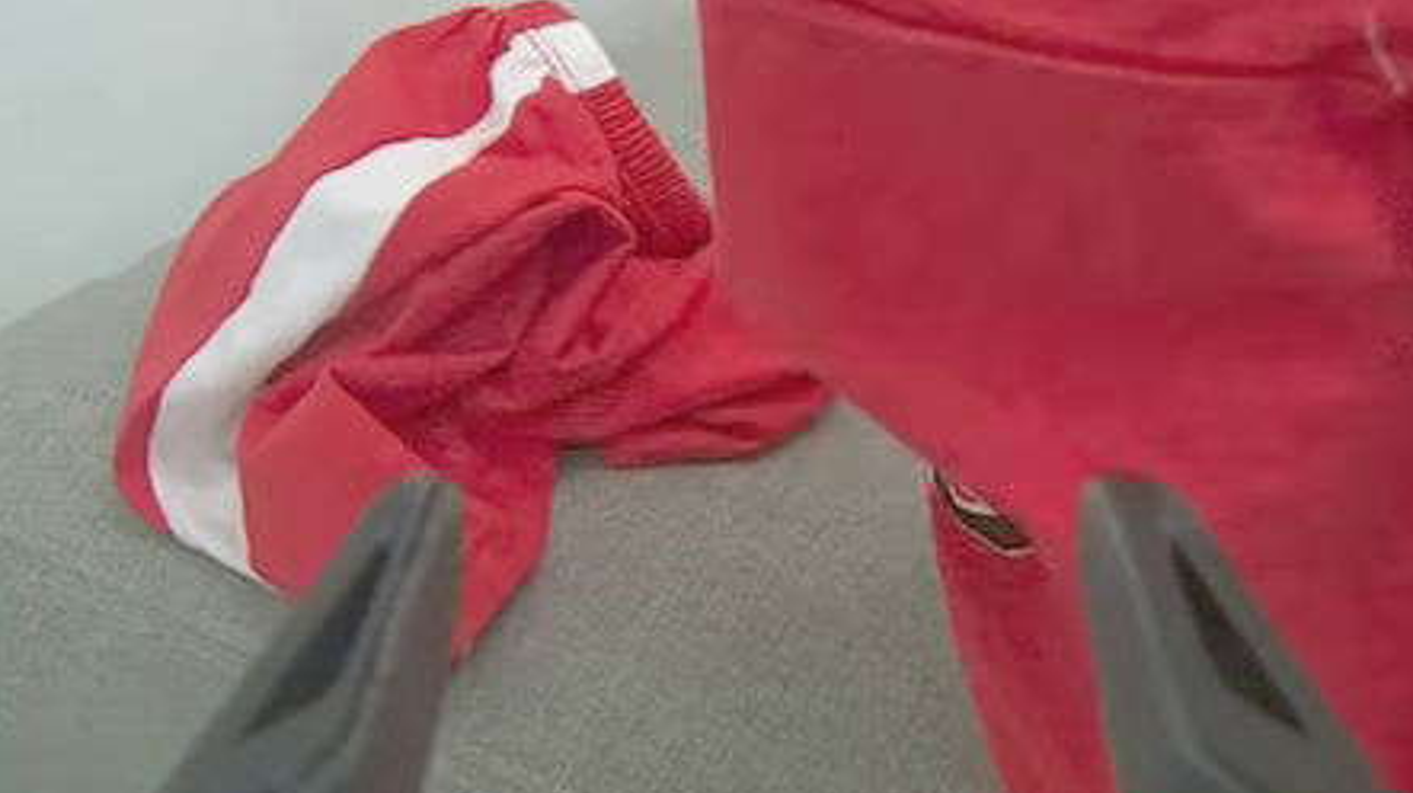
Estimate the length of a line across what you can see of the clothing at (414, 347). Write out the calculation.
Physical span ≈ 13.4 cm
Edges: (284, 147), (542, 544)
Apparent span = √((542 − 284)² + (544 − 147)²) = 473 px
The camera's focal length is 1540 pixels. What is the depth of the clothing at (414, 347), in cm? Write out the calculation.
Depth = focal length × physical span / apparent span = 1540 × 13.4 / 473 = 43.6 cm
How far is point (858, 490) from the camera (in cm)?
43.2
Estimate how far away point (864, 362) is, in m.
0.231
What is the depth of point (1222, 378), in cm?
20.9
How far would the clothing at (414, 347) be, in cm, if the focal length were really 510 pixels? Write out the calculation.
Depth = focal length × physical span / apparent span = 510 × 13.4 / 473 = 14.4 cm
